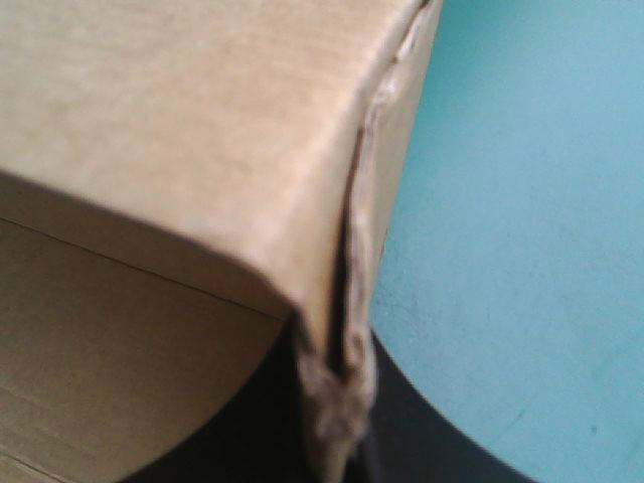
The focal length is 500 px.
Distance of the spot at pixel x=501, y=257 from the lens? Answer in centimetres. No need to be exact. Say it as you would aloud.
thirty centimetres

Estimate the camera's range to the spot at pixel x=616, y=156. Answer in centimetres. No need to be exact. Say it as you would aloud.
thirty-three centimetres

Camera-to-spot at pixel x=431, y=59 range? Answer in centimetres. No need to be exact. Say it as you would aloud.
thirty-seven centimetres

Estimate depth: the spot at pixel x=642, y=88. Answer in centimetres. No need to be exact. Say it as you would aloud.
thirty-six centimetres

Of the spot at pixel x=555, y=27 and the spot at pixel x=516, y=263, which is a longer way from the camera?
the spot at pixel x=555, y=27

What depth does the camera see the spot at pixel x=415, y=312 at? Answer in centimetres. No need to be exact. Say it as you would aloud.
twenty-eight centimetres

